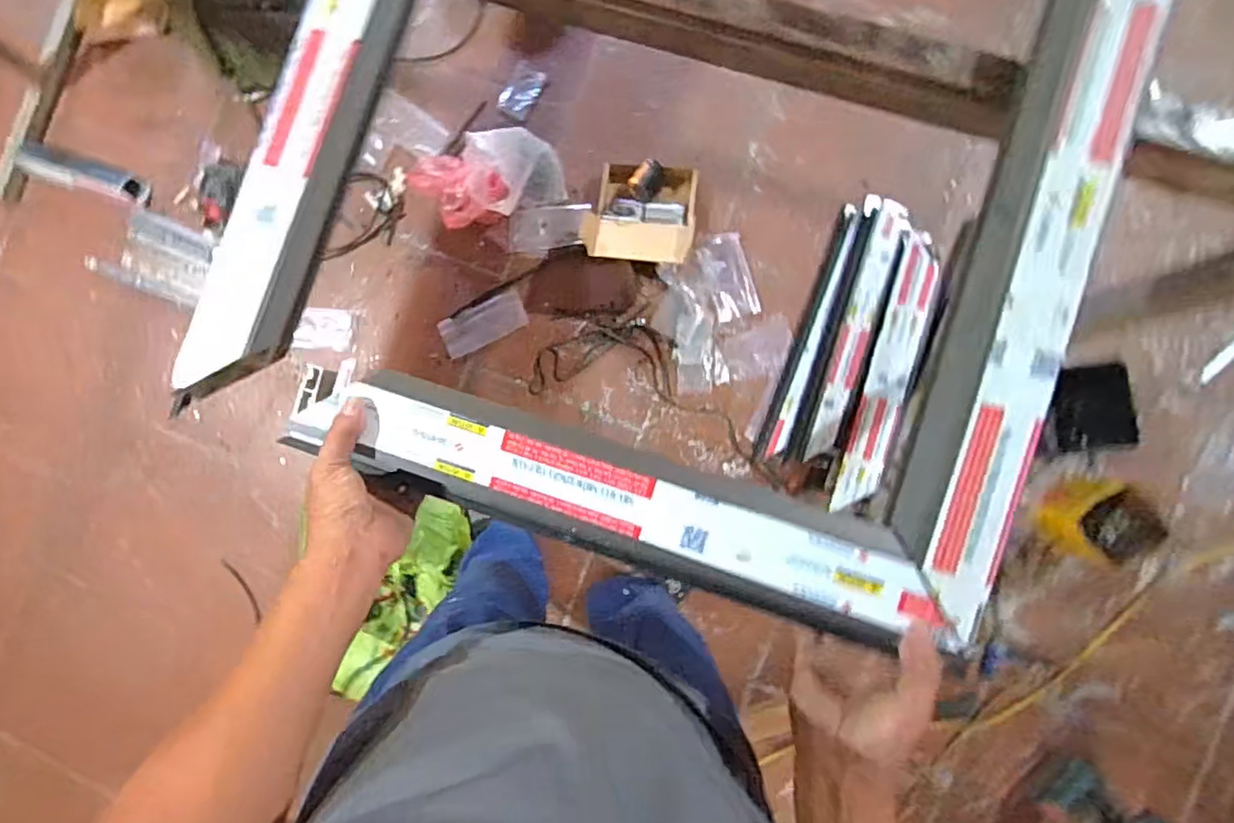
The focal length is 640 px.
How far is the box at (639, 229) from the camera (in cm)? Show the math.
Opposite edges: (583, 220), (696, 220)
Physical size ~ 23.1 cm
Size in the image = 696 - 583 = 113 px
Depth = focal length * physical size / size in the image = 640 * 23.1 / 113 = 130.8 cm
